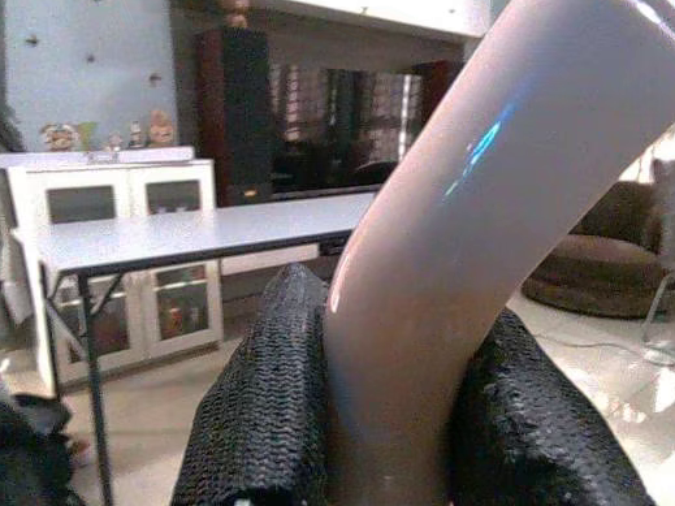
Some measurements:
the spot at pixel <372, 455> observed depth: 2.9 inches
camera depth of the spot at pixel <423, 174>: 2.6 inches
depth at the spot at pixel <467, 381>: 2.8 inches
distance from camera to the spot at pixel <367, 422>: 2.8 inches
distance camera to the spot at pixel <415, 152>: 2.8 inches
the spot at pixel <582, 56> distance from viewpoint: 2.4 inches
